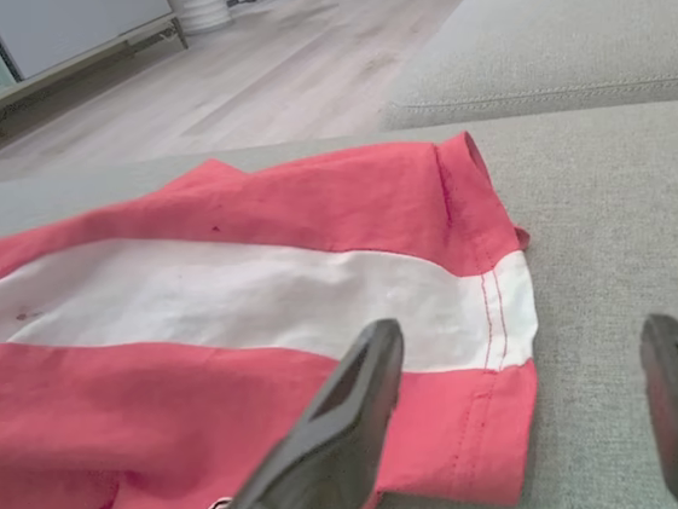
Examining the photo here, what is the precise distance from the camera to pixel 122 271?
8.68 inches

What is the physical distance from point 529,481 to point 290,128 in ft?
5.397

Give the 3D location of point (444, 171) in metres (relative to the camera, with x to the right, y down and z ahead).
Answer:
(0.039, -0.031, 0.223)

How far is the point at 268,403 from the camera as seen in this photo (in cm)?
18.7

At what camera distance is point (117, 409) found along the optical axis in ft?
0.660

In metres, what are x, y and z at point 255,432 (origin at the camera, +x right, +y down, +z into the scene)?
(-0.024, 0.053, 0.188)

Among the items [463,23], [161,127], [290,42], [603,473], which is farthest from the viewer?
[290,42]

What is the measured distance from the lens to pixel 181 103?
2.252m

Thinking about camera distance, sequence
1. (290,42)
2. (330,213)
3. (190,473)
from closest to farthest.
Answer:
(190,473) → (330,213) → (290,42)

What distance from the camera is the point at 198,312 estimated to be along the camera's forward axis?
0.671ft

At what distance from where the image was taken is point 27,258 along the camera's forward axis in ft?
0.733

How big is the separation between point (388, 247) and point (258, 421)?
69 mm

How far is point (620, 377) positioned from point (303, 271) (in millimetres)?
108

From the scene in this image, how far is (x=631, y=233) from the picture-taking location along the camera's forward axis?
22.5 centimetres

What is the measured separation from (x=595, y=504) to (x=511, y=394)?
0.124ft

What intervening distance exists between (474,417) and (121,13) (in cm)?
295.9

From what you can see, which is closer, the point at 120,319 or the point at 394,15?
the point at 120,319

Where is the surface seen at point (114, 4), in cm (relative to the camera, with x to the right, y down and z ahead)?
(-86.6, -99.9, 276.6)

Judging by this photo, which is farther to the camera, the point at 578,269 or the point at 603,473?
the point at 578,269

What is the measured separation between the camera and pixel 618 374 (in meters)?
0.171

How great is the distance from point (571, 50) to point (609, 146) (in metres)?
0.299

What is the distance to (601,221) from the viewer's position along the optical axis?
0.239m

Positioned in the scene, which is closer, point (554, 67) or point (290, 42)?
point (554, 67)
